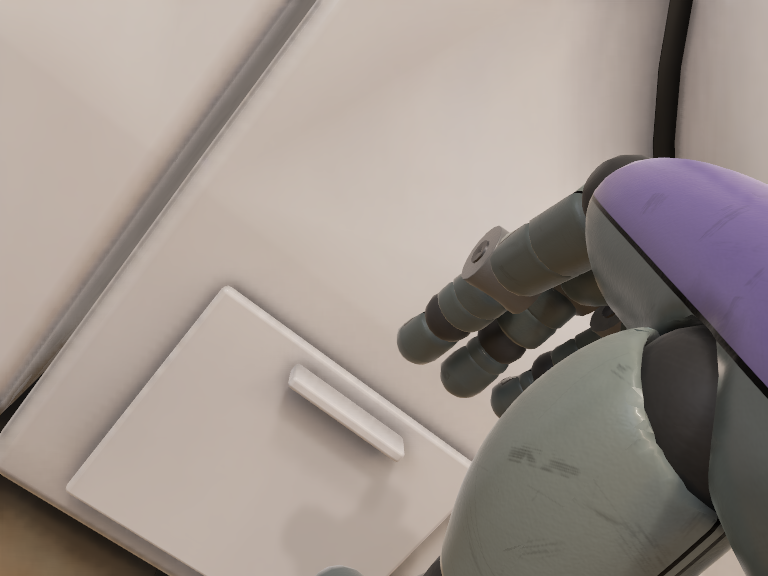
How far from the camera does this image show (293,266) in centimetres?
28.9

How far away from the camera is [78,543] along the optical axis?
14.09 inches

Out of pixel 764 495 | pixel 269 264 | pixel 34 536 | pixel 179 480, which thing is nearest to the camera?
pixel 764 495

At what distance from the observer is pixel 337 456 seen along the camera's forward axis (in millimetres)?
312

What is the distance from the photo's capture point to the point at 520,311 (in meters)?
0.166

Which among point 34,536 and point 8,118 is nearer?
point 8,118

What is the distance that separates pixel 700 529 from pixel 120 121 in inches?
9.96

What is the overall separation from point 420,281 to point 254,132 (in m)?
0.091

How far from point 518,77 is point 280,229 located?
0.366 feet

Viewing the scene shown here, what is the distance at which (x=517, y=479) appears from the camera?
8.5 cm

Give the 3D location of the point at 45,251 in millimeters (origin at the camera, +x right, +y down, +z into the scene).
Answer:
(-141, -15, 288)

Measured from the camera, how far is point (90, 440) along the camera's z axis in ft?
1.055

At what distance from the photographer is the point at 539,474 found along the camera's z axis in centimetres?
8.3

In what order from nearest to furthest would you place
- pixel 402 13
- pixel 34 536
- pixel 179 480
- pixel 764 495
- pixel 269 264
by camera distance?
pixel 764 495 < pixel 402 13 < pixel 269 264 < pixel 179 480 < pixel 34 536

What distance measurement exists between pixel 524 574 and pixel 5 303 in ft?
0.917

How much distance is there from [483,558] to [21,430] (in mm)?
296

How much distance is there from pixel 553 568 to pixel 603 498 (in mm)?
12

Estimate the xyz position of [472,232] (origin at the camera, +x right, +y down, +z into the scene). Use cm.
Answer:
(3.7, -2.3, 28.6)

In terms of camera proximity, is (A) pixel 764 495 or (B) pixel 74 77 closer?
(A) pixel 764 495

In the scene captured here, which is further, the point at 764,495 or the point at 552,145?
the point at 552,145

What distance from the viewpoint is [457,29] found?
0.261 meters

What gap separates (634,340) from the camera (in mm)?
84

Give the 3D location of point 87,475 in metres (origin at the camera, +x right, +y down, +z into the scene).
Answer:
(-0.134, 0.085, 0.312)
